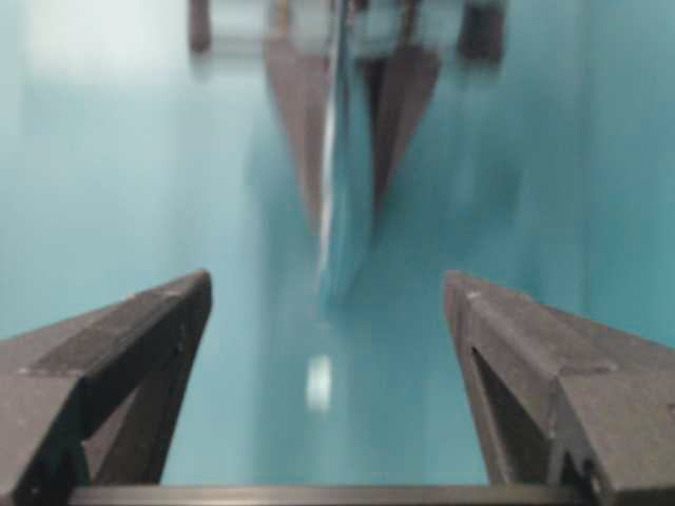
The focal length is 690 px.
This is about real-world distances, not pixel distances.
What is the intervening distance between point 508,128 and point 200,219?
0.654 ft

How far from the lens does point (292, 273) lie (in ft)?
1.331

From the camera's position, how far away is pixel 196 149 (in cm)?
41.6

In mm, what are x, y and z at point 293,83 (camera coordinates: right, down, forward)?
(-19, -86, 330)

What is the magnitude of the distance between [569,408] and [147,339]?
6.9 centimetres

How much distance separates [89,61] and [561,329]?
15.37 inches

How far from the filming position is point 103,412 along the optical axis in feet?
0.333

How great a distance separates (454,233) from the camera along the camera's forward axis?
0.416m

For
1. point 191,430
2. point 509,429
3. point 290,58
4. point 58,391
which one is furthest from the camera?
point 191,430

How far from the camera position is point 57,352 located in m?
0.101

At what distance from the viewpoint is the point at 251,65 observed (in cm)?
42.8

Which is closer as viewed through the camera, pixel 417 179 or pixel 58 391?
pixel 58 391

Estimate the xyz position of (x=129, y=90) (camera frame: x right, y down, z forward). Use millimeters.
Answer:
(-125, -106, 421)

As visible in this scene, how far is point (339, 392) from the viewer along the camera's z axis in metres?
0.393

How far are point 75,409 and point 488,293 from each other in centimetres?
7.4

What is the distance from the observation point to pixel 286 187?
415 millimetres

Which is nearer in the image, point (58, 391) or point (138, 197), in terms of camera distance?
point (58, 391)

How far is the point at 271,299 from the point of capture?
402mm

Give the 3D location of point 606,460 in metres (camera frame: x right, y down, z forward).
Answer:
(0.031, 0.022, 0.077)

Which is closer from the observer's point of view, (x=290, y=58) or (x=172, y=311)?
(x=172, y=311)

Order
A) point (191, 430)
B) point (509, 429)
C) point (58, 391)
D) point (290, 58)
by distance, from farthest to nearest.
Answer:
point (191, 430) > point (290, 58) > point (509, 429) > point (58, 391)

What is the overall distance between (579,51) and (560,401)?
409mm
